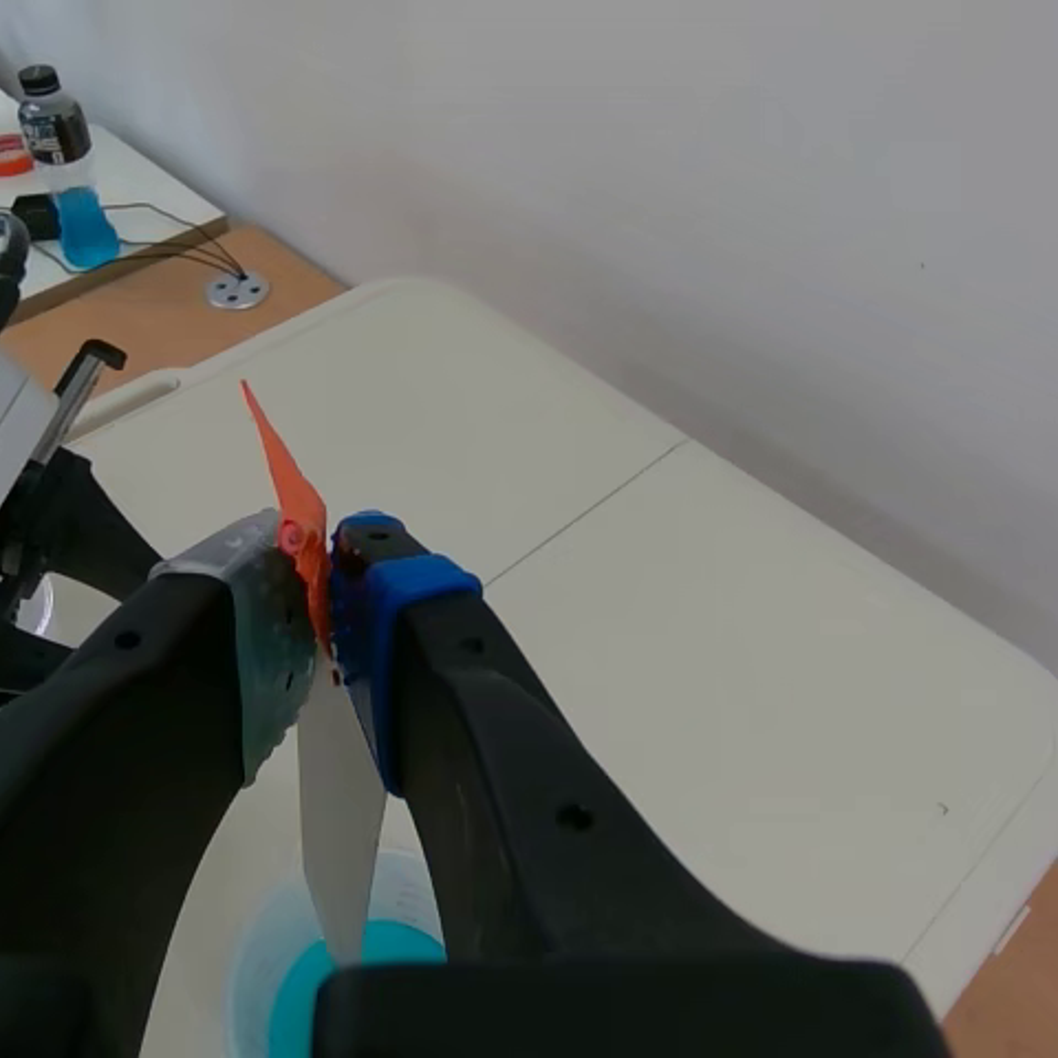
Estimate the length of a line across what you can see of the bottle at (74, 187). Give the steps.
Actual size ≈ 21.9 cm
Opposite edges: (34, 67), (99, 263)
Size in pixels = sqrt((99 - 34)^2 + (263 - 67)^2) = 206 px
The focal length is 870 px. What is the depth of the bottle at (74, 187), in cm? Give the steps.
Depth = focal length * actual size / size in pixels = 870 * 21.9 / 206 = 92.5 cm
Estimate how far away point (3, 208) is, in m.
1.075
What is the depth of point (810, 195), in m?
0.550
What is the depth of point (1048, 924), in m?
0.495
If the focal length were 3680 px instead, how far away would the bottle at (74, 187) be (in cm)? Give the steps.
Depth = focal length * actual size / size in pixels = 3680 * 21.9 / 206 = 391.2 cm
